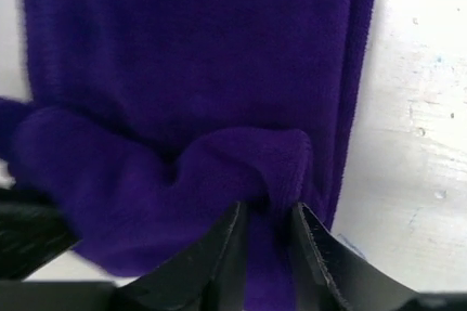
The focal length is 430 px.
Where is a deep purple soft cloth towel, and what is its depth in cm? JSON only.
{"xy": [196, 27], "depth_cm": 17.3}
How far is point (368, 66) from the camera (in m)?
0.178
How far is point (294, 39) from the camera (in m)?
0.167
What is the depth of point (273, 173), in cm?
15.8
